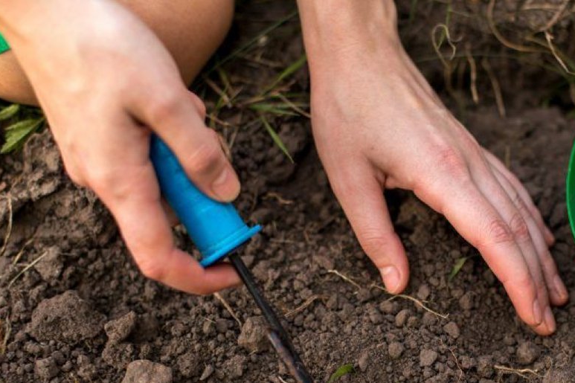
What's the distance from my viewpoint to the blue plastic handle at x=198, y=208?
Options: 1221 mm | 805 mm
805 mm
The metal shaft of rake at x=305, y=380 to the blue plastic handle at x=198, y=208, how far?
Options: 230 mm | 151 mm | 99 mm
151 mm
